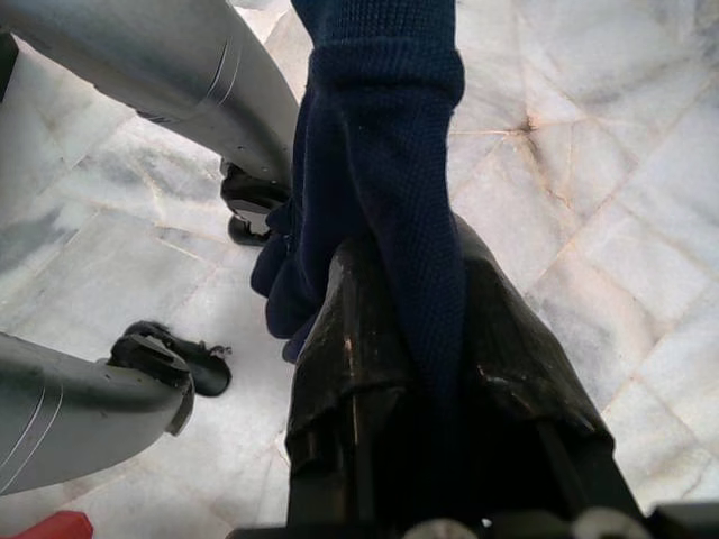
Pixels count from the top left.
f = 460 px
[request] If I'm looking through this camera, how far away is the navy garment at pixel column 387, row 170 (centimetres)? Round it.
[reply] around 6 centimetres
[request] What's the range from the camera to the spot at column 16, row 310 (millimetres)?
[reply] around 726 millimetres
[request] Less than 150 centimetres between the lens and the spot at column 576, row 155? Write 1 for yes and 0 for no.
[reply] 1
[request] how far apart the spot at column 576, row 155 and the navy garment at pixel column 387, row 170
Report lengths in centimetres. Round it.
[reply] around 93 centimetres
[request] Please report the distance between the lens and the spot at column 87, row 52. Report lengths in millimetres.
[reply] around 233 millimetres
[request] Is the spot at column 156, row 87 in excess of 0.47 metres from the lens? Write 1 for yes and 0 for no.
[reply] 0
